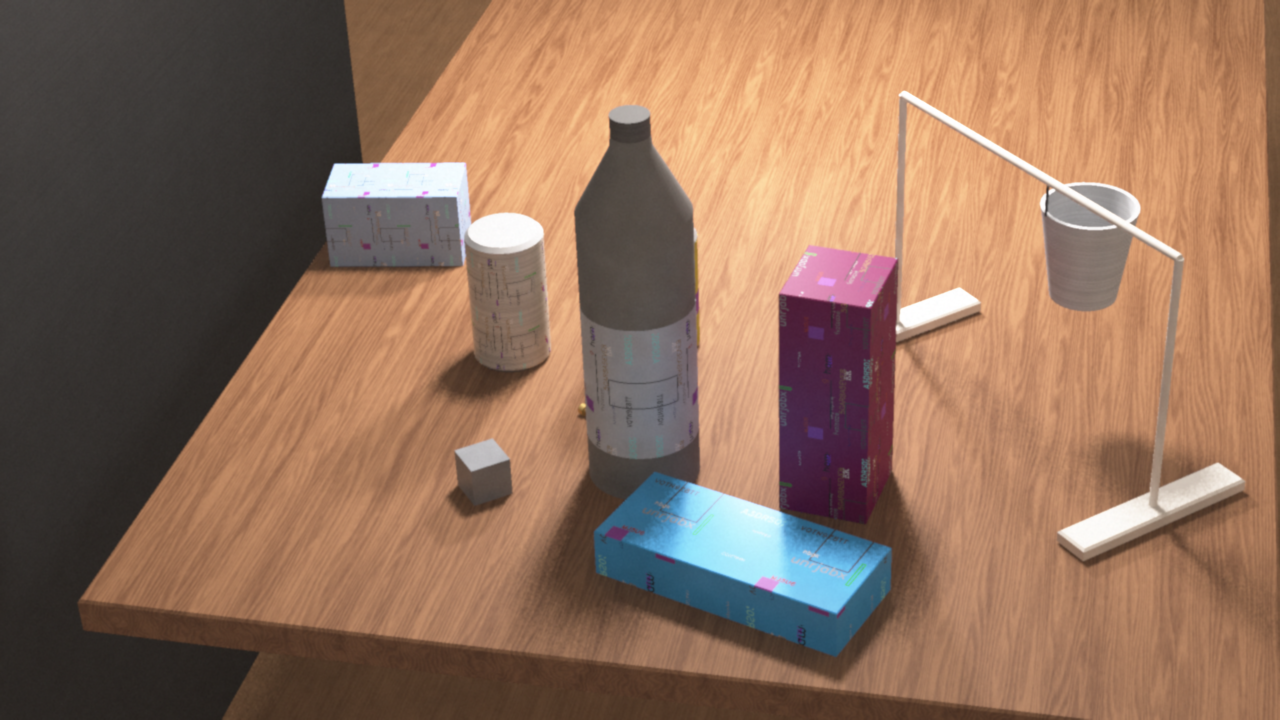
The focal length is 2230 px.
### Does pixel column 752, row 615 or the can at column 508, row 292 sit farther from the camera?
can at column 508, row 292

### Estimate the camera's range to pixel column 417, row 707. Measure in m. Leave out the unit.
2.73

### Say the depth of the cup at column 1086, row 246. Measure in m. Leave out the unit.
1.68

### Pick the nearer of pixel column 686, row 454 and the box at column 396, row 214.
pixel column 686, row 454

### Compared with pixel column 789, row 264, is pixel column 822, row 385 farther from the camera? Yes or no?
No

